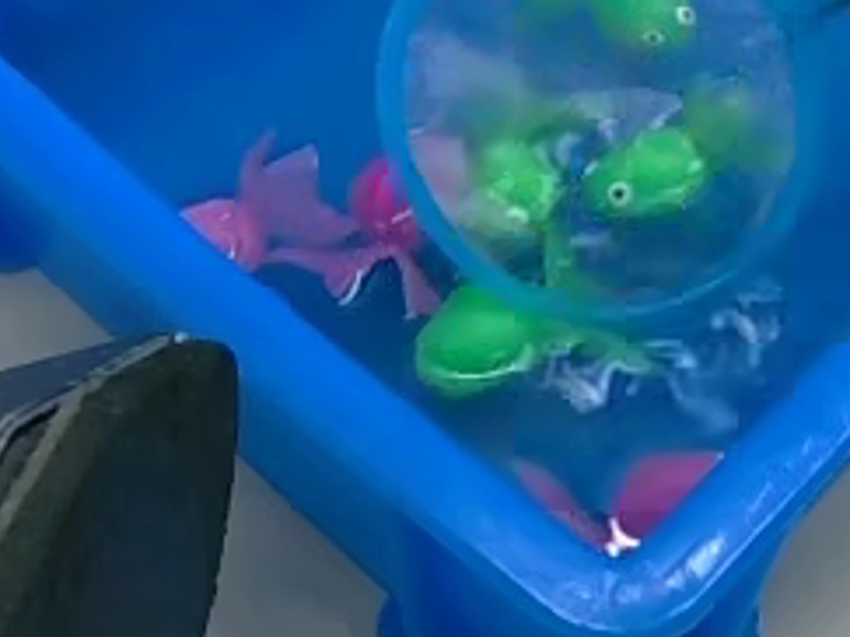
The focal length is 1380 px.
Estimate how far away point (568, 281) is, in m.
0.223
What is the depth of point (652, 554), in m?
0.148
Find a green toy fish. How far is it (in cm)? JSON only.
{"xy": [473, 348], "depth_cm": 22.0}
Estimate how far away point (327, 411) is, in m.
0.154
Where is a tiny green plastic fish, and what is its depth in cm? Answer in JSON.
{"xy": [652, 176], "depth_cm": 22.5}
